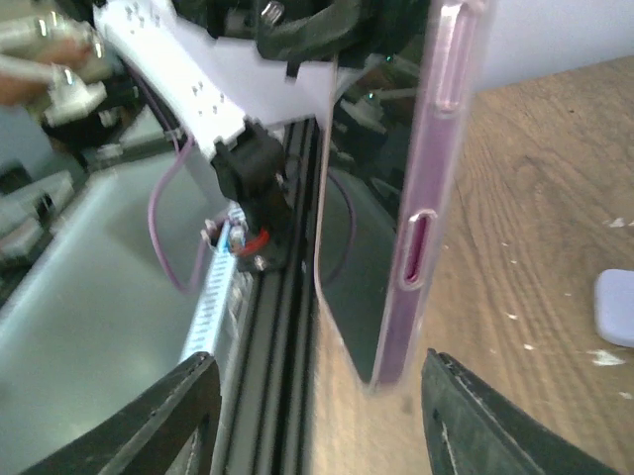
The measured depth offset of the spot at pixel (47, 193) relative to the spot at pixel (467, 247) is 70.0 cm.
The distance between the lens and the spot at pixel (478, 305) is 38.9 cm.
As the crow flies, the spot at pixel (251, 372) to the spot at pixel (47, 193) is 107.0 cm.
